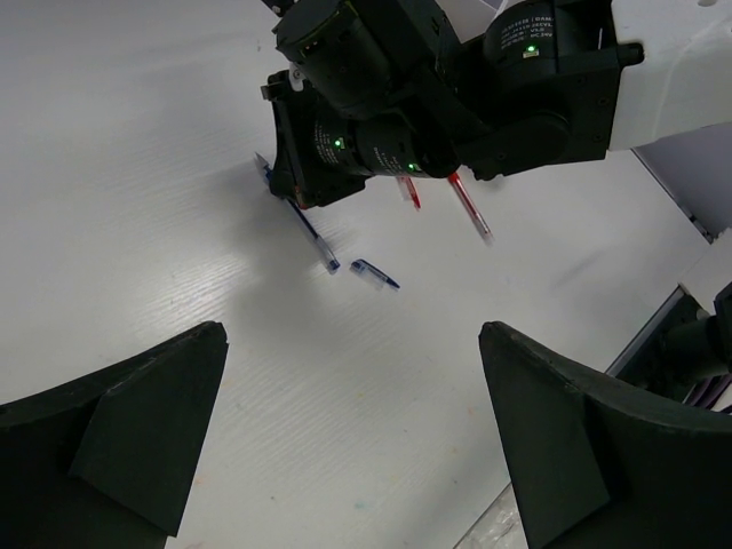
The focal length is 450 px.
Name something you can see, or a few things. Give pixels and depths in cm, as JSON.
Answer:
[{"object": "small blue cap", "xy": [374, 273], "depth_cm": 42.5}]

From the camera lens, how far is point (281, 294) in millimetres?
384

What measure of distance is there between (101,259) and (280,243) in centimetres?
14.2

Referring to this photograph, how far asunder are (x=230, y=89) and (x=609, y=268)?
482 millimetres

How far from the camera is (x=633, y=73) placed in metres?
0.20

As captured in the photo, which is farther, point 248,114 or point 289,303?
point 248,114

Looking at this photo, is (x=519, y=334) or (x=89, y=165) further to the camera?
(x=89, y=165)

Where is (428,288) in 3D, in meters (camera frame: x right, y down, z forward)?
(0.058, 0.008, 0.442)

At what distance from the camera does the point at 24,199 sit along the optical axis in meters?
0.34

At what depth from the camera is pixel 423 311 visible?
1.409 ft

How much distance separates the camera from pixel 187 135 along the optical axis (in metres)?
0.41

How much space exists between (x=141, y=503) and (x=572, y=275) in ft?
1.70

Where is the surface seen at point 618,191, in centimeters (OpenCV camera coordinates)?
(34.7, -12.5, 61.8)

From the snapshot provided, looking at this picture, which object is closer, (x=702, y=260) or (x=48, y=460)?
(x=48, y=460)

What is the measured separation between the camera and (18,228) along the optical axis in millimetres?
330

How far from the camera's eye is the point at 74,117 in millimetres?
378

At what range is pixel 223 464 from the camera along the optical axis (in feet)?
1.05

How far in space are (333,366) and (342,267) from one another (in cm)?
9.4
